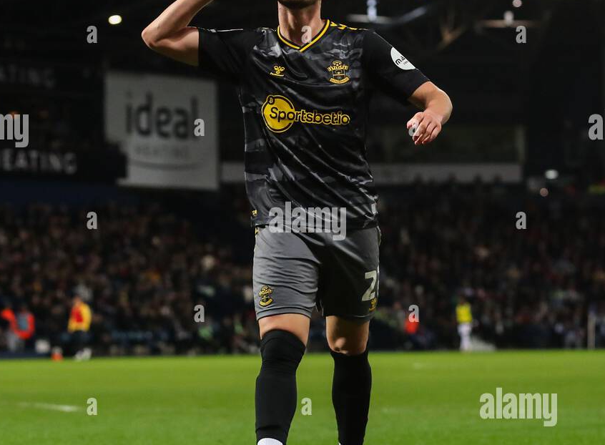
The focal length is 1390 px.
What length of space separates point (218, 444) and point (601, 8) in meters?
41.2

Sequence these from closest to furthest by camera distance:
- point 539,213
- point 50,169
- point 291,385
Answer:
point 291,385, point 50,169, point 539,213

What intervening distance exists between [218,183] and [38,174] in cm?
809

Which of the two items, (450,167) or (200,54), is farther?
(450,167)

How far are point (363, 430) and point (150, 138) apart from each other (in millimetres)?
39566

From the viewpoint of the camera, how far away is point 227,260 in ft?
154

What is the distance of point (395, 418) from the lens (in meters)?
14.1

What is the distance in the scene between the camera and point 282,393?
6.12m

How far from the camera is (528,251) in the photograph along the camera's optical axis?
163 feet

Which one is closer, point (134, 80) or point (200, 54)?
point (200, 54)

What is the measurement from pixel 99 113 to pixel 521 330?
51.2ft

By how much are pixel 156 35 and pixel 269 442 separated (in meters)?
1.90

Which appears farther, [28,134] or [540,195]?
[540,195]

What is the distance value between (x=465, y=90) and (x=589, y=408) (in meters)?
40.6

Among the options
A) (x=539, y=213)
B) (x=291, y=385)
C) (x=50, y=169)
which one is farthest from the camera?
(x=539, y=213)

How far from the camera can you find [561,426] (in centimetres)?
1285

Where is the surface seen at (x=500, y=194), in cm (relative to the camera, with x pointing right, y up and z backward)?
(764, 106, -5364)

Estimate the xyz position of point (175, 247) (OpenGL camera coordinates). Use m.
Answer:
(-4.24, -0.85, -46.54)

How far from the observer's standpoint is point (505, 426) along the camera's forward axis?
12914 millimetres

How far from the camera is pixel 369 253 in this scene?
648 cm

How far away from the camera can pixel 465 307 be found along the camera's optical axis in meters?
41.6

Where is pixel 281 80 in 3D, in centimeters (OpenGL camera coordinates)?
(-10, 65, -643)

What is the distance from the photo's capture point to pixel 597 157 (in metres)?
53.2
